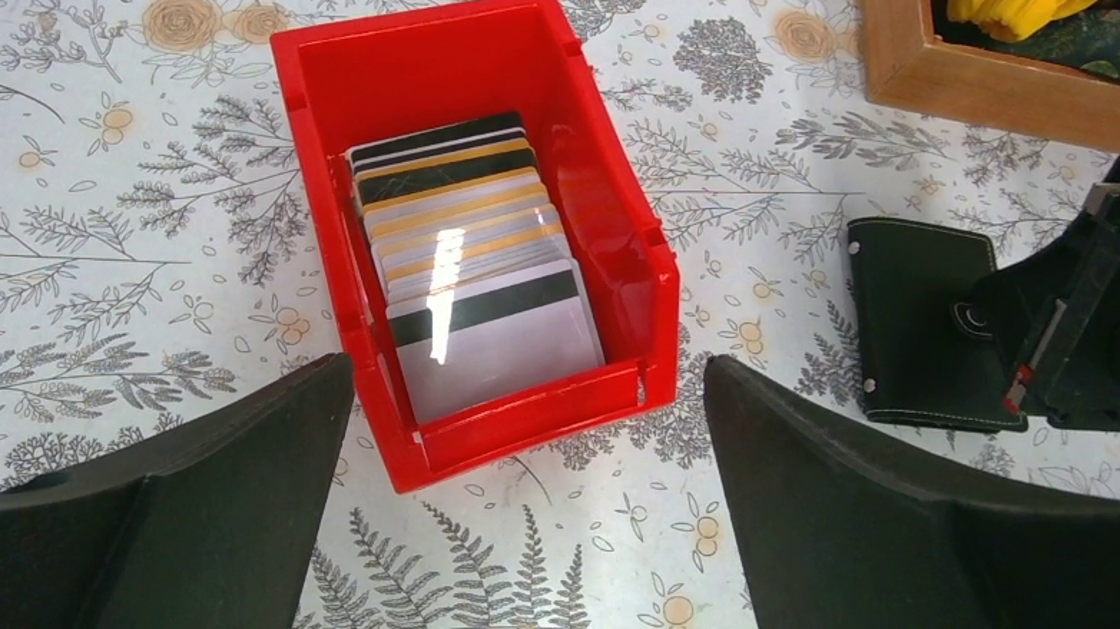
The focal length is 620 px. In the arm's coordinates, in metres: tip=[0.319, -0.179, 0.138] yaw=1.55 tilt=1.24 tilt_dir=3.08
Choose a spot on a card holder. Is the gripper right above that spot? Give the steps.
Card holder: pixel (930, 367)
Spot straight below the gripper: (501, 424)
Offset right in the picture ≈ 0.203 m
Offset up in the picture ≈ 0.033 m
Picture right, in the arm's axes = (cos(yaw), sin(yaw)) = (cos(1.55), sin(1.55)) = (0.021, 1.000)
Picture up, in the arm's axes = (-sin(yaw), cos(yaw)) = (-1.000, 0.021)
Move = offset right × picture right + offset up × picture up = 0.203 × (0.021, 1.000) + 0.033 × (-1.000, 0.021) = (-0.029, 0.204) m
New position = tip + move = (0.319, -0.179) + (-0.029, 0.204) = (0.290, 0.025) m
Distance to move = √((-0.029)² + 0.204²) = 0.206 m
Lined up (within 0.02 m)? 0.206 ≥ 0.02, so no
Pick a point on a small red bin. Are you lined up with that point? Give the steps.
Small red bin: pixel (398, 73)
Spot straight below the gripper: (501, 424)
Offset right in the picture ≈ -0.050 m
Offset up in the picture ≈ 0.145 m
Picture right, in the arm's axes = (cos(yaw), sin(yaw)) = (cos(1.55), sin(1.55)) = (0.021, 1.000)
Picture up, in the arm's axes = (-sin(yaw), cos(yaw)) = (-1.000, 0.021)
Move = offset right × picture right + offset up × picture up = -0.050 × (0.021, 1.000) + 0.145 × (-1.000, 0.021) = (-0.146, -0.047) m
New position = tip + move = (0.319, -0.179) + (-0.146, -0.047) = (0.173, -0.226) m
Distance to move = √((-0.146)² + (-0.047)²) = 0.153 m
Lined up (within 0.02 m)? 0.153 ≥ 0.02, so no
